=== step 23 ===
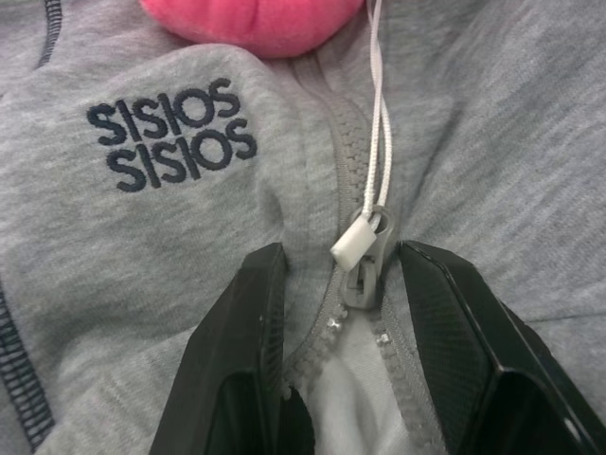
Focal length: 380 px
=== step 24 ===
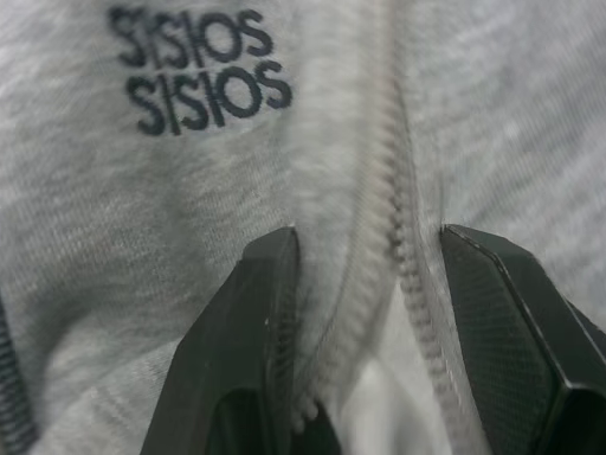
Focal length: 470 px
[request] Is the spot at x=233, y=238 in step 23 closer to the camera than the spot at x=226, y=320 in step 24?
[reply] No.
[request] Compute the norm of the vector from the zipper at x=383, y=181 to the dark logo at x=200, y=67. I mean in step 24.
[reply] 4.8cm.
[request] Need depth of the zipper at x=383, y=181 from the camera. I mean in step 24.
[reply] 10.2cm.
